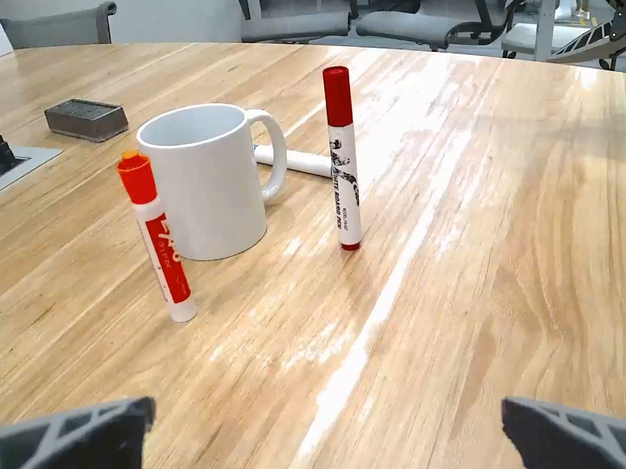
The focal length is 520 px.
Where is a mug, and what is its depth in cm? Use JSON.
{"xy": [198, 148], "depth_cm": 34.8}
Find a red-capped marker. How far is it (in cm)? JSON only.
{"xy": [336, 75], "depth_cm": 31.9}
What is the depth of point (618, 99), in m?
0.604
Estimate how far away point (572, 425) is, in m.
0.088
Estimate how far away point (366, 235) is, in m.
0.412
